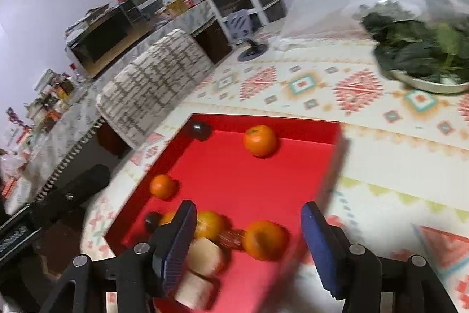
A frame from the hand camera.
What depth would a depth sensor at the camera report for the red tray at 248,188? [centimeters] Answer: 23.9 cm.
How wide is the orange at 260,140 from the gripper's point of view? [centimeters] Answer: 3.8 cm.
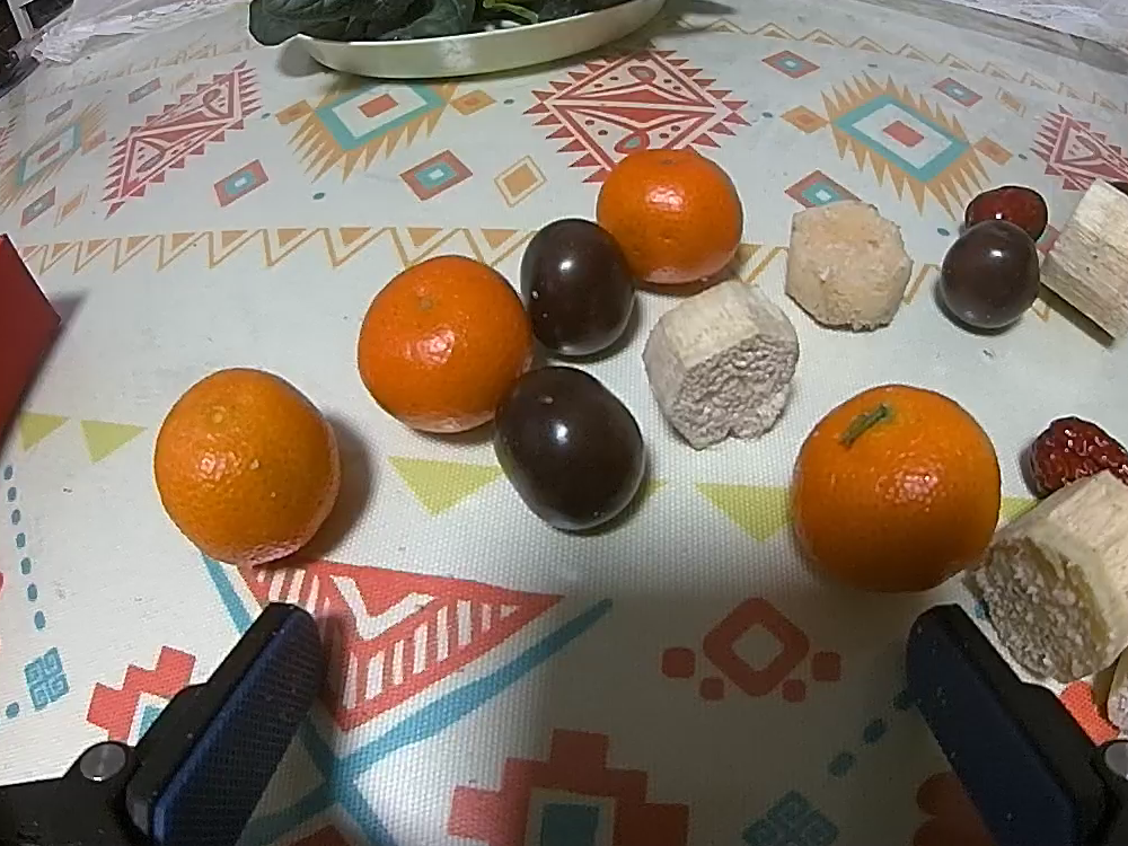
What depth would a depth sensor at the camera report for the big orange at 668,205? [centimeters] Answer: 14.3 cm.
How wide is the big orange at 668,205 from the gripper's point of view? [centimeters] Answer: 3.2 cm.
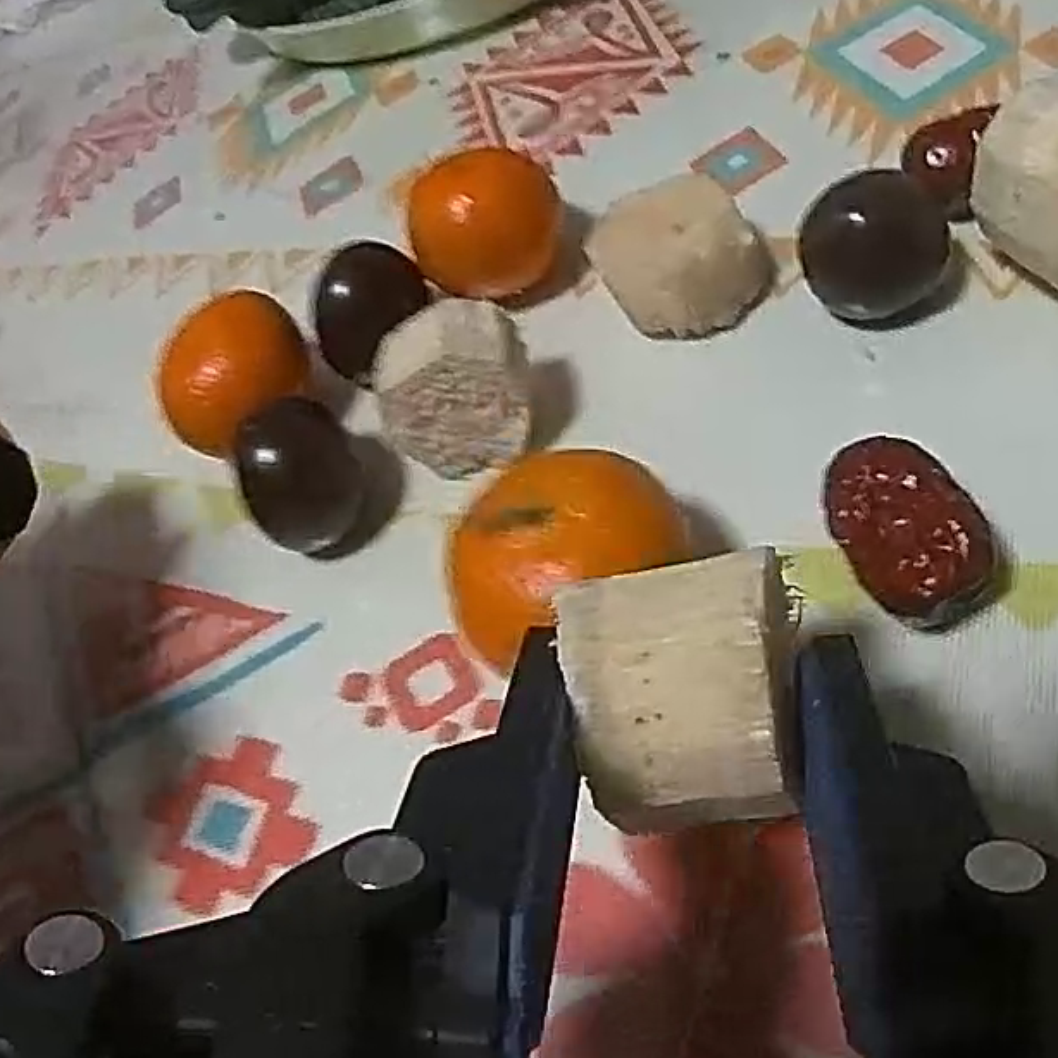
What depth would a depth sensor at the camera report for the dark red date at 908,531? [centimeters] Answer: 14.3 cm.
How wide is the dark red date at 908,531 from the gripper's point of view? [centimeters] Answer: 1.9 cm.
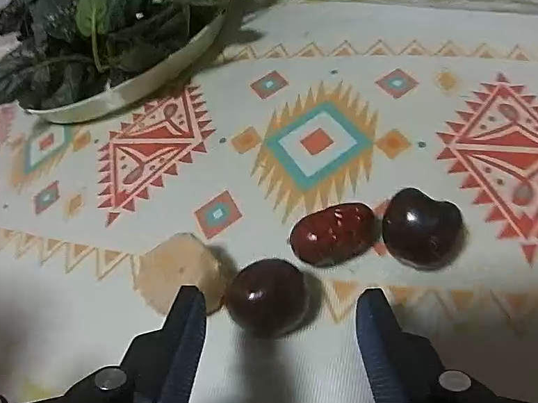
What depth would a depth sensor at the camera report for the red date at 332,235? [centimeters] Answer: 14.3 cm.
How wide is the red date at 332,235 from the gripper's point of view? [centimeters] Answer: 1.9 cm.
